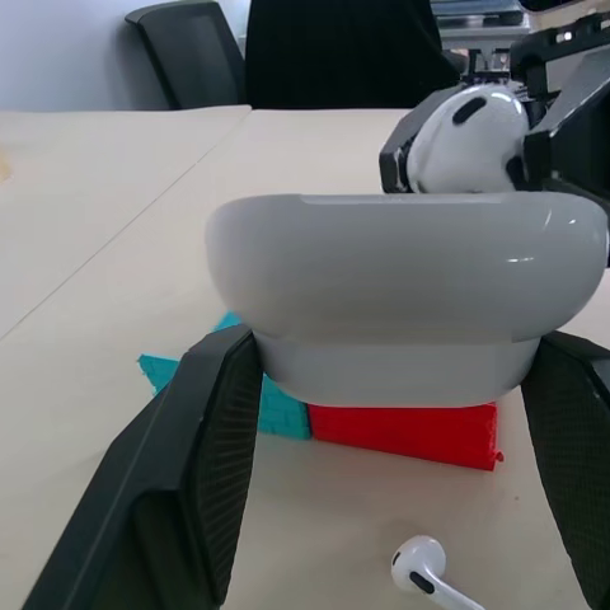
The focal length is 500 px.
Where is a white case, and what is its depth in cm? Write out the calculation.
Location: (406, 299)
Endpoints: (223, 302), (589, 298)
Apparent span = sqrt((589 - 223)^2 + (302 - 298)^2) = 366 px
Actual span ≈ 5.3 cm
Distance from the camera = focal length * actual span / apparent span = 500 * 5.3 / 366 = 7.2 cm
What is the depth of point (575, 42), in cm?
13.1
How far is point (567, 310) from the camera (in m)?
0.072
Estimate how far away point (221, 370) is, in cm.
7.7
